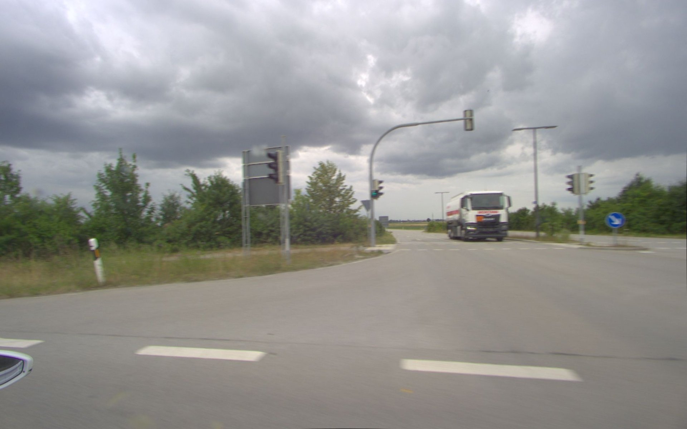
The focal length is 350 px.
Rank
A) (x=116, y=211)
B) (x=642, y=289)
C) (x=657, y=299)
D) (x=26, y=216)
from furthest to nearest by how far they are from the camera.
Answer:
(x=116, y=211) > (x=26, y=216) > (x=642, y=289) > (x=657, y=299)

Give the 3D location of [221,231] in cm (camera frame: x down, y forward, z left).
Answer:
(56, 2077, 726)

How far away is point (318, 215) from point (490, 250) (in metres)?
11.1

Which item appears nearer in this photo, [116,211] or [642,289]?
[642,289]

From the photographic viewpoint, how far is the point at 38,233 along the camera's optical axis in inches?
630

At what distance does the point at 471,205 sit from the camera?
21.7 metres

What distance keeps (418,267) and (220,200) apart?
47.6 feet

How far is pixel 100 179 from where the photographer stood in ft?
58.3

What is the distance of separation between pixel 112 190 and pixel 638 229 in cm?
3609

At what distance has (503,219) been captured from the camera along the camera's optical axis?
20710 mm

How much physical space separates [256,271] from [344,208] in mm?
14516

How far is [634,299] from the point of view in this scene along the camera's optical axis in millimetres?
5847

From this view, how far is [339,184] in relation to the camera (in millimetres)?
24164

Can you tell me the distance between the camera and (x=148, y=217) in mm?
18913

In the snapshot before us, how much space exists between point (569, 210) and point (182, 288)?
43.7 m

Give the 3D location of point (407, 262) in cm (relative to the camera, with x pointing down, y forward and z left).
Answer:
(125, 1109, -202)

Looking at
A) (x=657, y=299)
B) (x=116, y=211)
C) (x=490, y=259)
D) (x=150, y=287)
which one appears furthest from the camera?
(x=116, y=211)

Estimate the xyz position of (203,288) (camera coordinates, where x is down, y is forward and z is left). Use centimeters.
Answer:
(137, 747, 300)

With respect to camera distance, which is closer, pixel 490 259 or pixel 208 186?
pixel 490 259

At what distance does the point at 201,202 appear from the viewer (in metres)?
20.5

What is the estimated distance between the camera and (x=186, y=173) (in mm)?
21858

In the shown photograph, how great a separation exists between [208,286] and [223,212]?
41.8ft

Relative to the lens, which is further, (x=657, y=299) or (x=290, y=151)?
(x=290, y=151)
